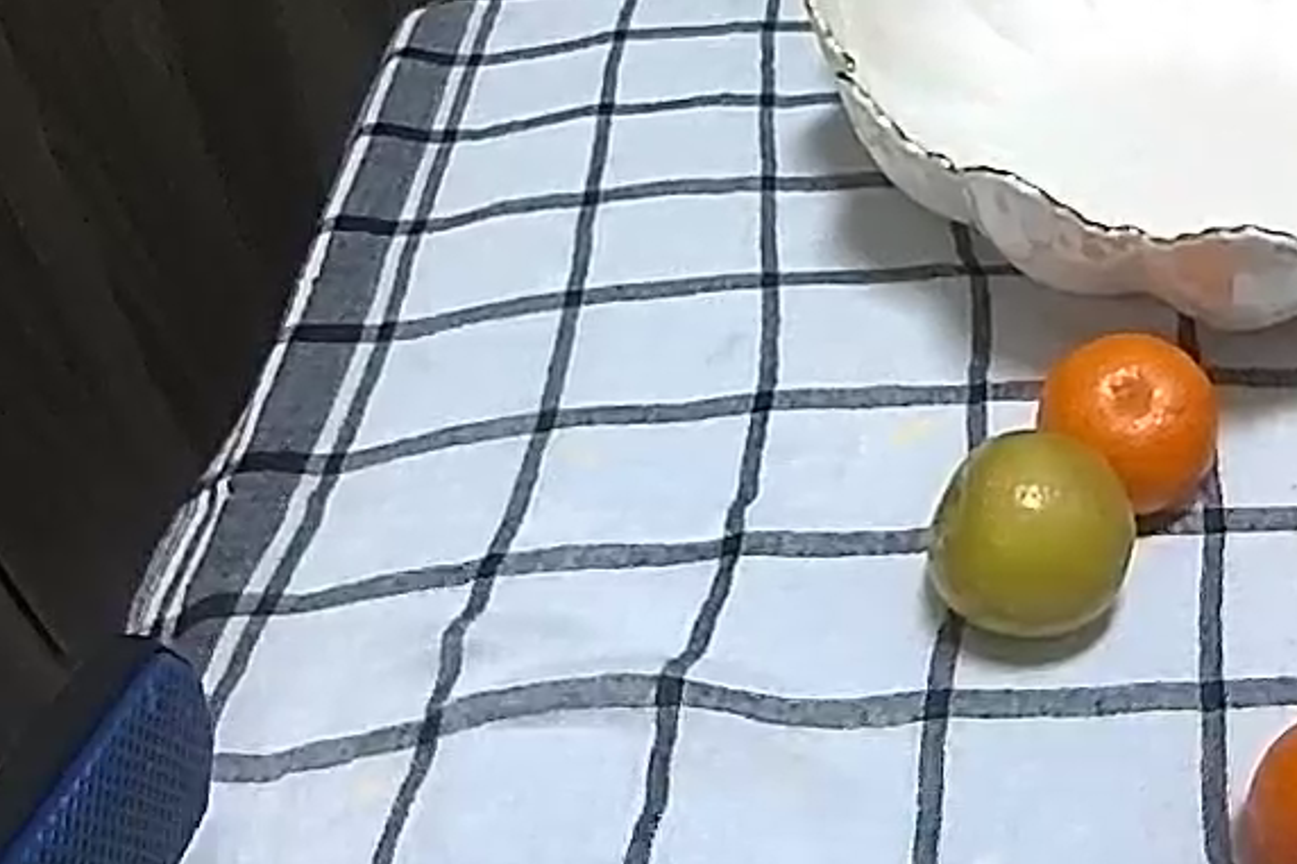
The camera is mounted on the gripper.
If paint floods the photo upward from the bottom, does the large orange at (x=1143, y=402) stay clear of it longer than the green fruit at (x=1030, y=534)?
Answer: Yes.
A puck slides from the large orange at (x=1143, y=402) horizontally toward the right border of the image. Will it go over the image's central vertical line?
Answer: No.
To crop the large orange at (x=1143, y=402) out of the photo while keeping the green fruit at (x=1030, y=534), which edge should you trim from: top or bottom?
Answer: Top.
